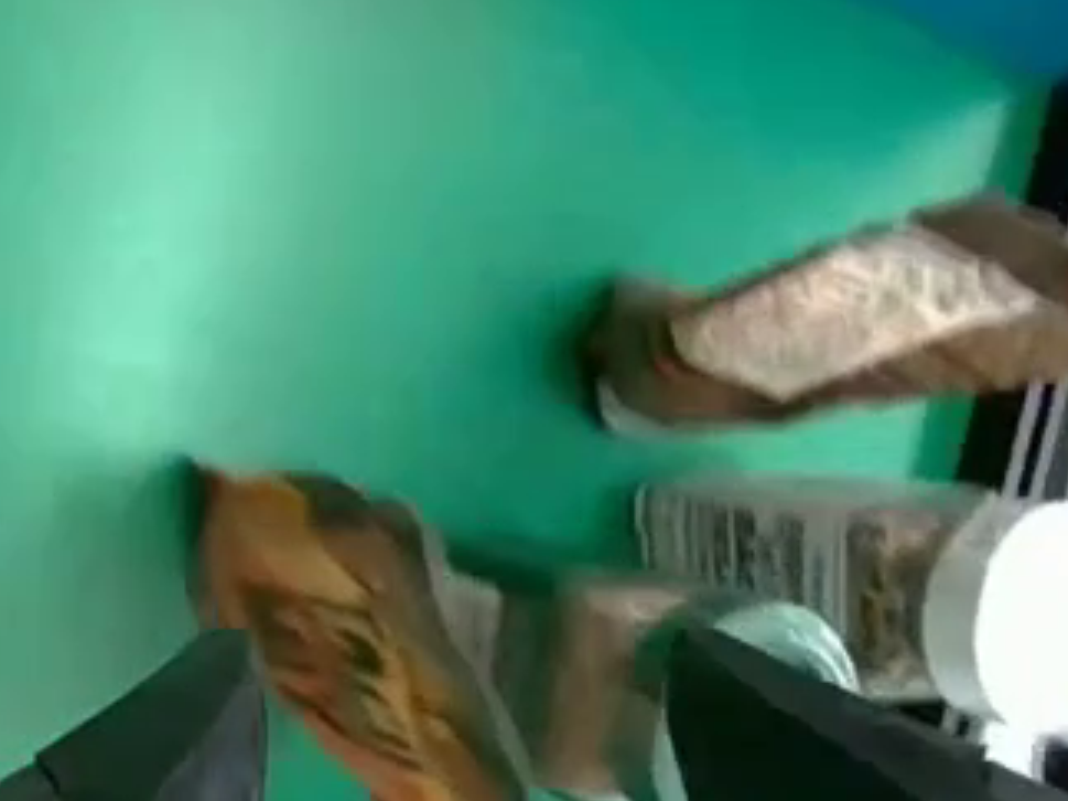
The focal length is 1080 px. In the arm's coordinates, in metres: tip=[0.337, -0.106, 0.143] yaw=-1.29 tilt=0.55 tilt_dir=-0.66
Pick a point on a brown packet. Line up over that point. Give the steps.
Brown packet: at (381, 683)
Where the gripper would land: (148, 546)
Gap right in the image ~ 0.015 m
Gap up in the image ~ -0.015 m
Image right, in the arm's axes = (cos(yaw), sin(yaw)) = (cos(-1.29), sin(-1.29)) = (0.277, -0.961)
Image up, in the arm's axes = (-sin(yaw), cos(yaw)) = (0.961, 0.277)
Move = gap right * image right + gap up * image up = 0.015 * (0.277, -0.961) + (-0.015) * (0.961, 0.277) = (-0.010, -0.019) m
New position = tip + move = (0.337, -0.106) + (-0.010, -0.019) = (0.327, -0.125) m
Length of the move = sqrt((-0.010)**2 + (-0.019)**2) = 0.021 m
Lined up before the move (within 0.02 m)? 0.021 >= 0.02, so no
